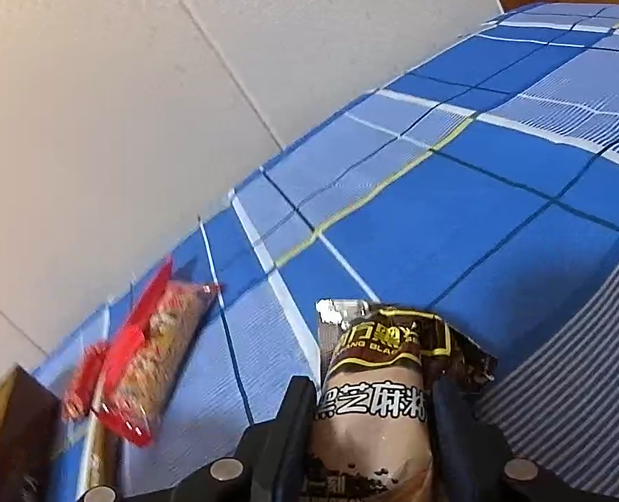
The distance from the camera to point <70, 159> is 16.1 in.
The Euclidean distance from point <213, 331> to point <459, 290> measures 6.2 in.
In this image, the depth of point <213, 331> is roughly 10.4 in.
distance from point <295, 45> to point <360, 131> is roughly 6.3 in
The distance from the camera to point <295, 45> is 17.3 in.
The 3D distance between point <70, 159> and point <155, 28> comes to 6.4 in.
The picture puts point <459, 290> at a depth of 6.9 in.
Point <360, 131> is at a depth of 14.2 in.
